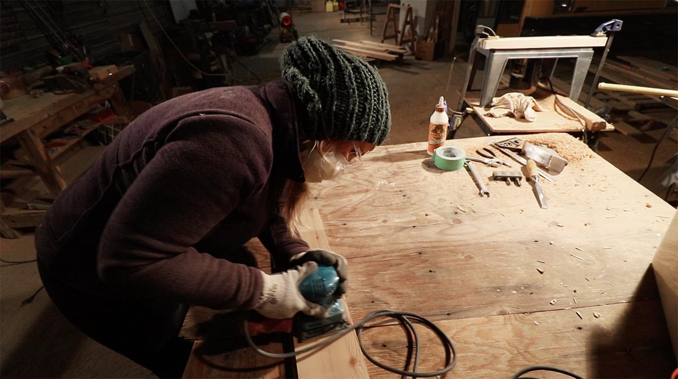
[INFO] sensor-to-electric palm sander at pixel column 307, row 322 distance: 32.2 in.
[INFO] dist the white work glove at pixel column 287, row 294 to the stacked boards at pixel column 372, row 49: 150.4 in.
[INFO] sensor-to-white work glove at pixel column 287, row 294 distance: 31.7 in.
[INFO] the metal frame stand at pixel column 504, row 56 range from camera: 61.9 in.
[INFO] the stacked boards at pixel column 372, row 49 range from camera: 164.4 in.
